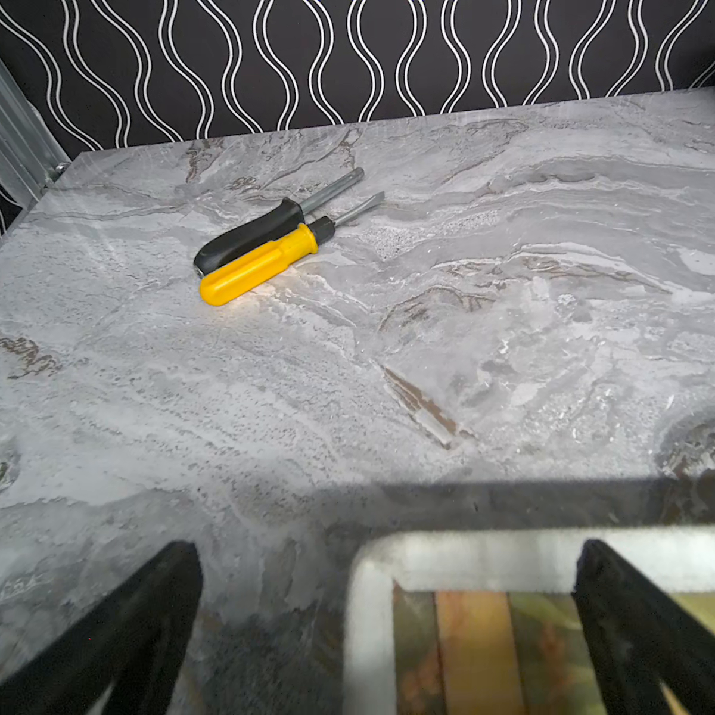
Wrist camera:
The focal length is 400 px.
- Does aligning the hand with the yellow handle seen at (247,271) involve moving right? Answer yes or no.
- No.
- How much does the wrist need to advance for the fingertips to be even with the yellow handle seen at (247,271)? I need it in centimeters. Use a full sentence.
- The approach-axis offset between the TCP and the yellow handle seen at (247,271) is 16.5 centimeters.
